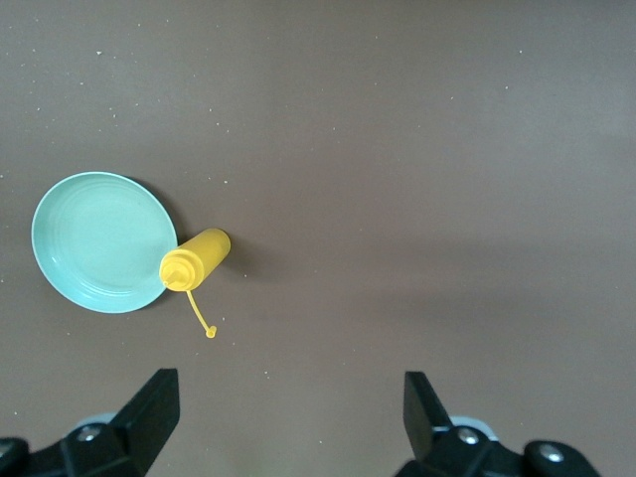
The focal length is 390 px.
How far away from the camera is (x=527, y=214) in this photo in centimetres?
54.0

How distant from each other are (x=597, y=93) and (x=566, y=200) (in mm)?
143

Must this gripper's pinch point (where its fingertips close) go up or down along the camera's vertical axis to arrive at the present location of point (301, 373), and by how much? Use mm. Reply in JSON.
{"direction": "down", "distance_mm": 145}

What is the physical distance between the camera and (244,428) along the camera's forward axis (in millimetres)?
614

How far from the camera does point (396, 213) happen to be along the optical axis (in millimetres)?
538

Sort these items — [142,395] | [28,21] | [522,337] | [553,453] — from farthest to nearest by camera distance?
1. [522,337]
2. [28,21]
3. [142,395]
4. [553,453]

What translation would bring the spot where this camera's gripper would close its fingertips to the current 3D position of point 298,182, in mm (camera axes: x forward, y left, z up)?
(364, 19, 139)

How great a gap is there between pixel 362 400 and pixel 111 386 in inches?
15.48

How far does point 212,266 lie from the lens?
1.487 feet

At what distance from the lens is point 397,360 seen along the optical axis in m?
0.59

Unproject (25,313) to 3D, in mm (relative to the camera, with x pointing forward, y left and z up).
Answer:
(570, 442, -110)

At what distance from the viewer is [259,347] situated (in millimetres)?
581

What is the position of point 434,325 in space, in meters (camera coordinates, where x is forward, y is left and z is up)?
(0.575, -0.171, -0.128)

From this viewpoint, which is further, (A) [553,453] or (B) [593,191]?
(B) [593,191]

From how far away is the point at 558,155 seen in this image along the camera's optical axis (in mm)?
522

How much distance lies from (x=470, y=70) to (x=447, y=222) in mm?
202

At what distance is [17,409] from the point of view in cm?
60.5

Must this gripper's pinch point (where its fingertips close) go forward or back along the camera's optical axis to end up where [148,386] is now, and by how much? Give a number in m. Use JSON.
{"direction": "back", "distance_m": 0.031}

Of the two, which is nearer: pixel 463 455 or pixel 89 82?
pixel 463 455

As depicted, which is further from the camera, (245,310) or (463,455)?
(245,310)

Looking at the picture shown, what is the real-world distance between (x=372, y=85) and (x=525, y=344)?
0.44 m

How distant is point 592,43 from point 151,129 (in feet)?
1.93

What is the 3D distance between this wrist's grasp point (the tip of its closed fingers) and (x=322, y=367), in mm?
446

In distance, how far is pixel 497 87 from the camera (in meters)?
0.50

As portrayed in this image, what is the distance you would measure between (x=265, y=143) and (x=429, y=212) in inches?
9.63

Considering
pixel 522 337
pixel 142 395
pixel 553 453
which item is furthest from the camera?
pixel 522 337

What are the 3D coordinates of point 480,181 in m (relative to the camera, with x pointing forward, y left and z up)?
(0.529, -0.221, 0.081)
